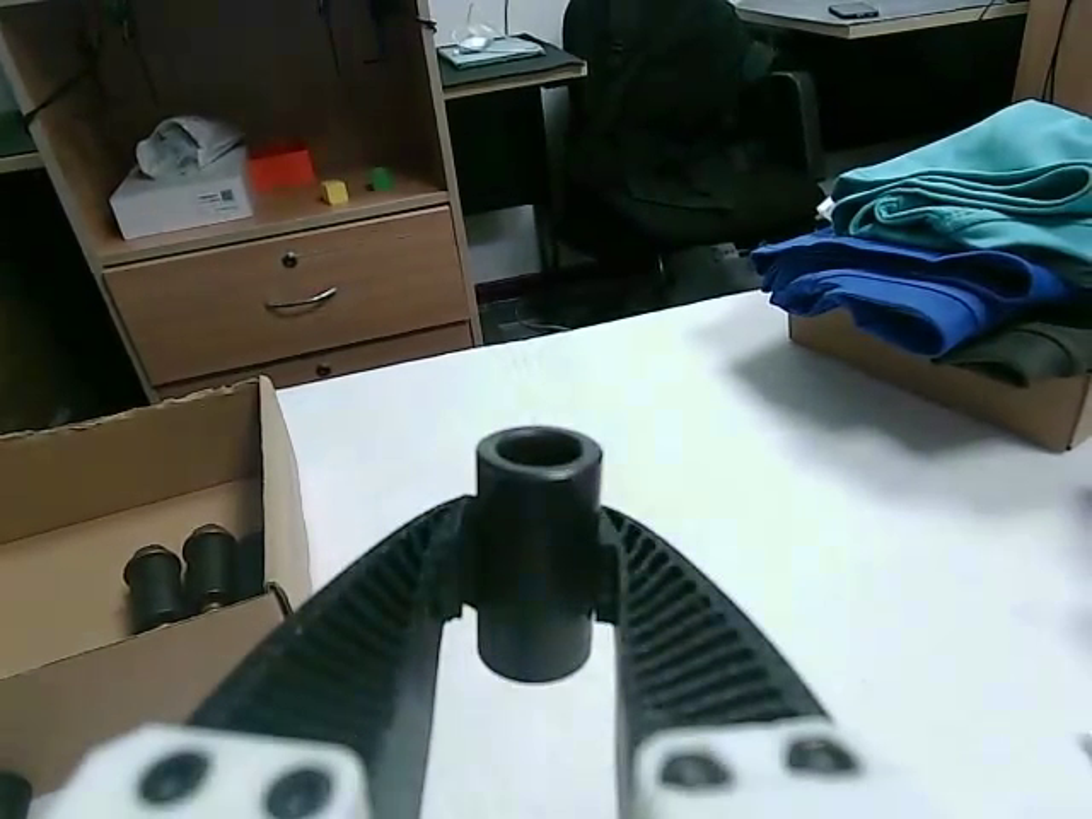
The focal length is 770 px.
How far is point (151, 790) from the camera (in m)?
0.070
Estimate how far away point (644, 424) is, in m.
0.365
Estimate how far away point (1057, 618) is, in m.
0.248
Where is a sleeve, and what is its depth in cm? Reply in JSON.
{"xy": [538, 493], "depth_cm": 11.8}
